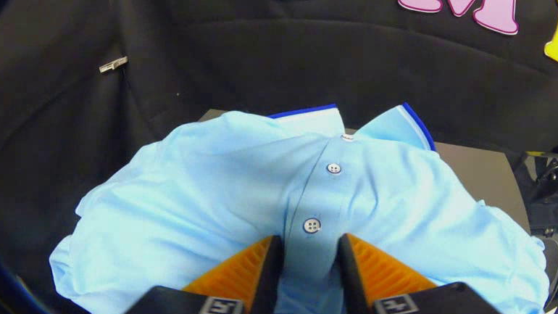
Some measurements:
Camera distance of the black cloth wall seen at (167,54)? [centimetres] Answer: It's 70.3cm away.
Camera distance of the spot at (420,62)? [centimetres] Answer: It's 52.4cm away.
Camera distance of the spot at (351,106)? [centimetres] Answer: It's 70.9cm away.
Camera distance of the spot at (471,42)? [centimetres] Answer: It's 41.3cm away.
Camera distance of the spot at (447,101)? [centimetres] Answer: It's 58.3cm away.
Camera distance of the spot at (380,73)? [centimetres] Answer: It's 59.3cm away.
